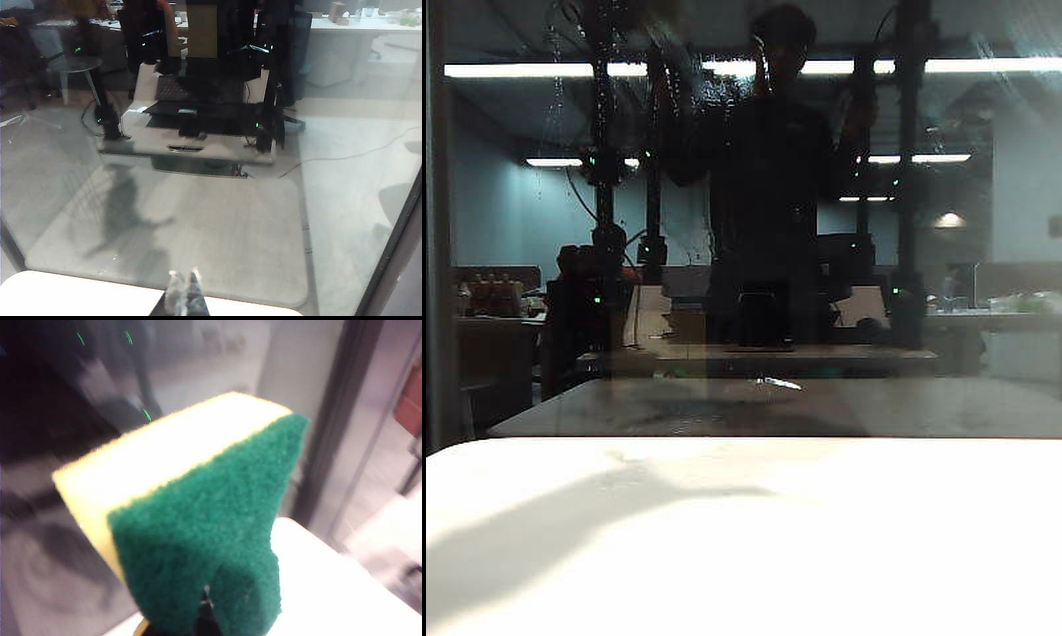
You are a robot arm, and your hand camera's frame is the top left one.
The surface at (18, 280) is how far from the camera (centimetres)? 73.3 cm, roughly.
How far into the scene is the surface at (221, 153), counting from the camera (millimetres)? I'd say 1158 mm.
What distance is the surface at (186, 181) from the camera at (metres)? 1.037 m.
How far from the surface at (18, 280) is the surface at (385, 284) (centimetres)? Just about 82.0 cm.
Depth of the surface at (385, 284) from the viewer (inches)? 22.1 in from the camera.
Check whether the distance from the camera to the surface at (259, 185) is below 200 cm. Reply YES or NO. YES
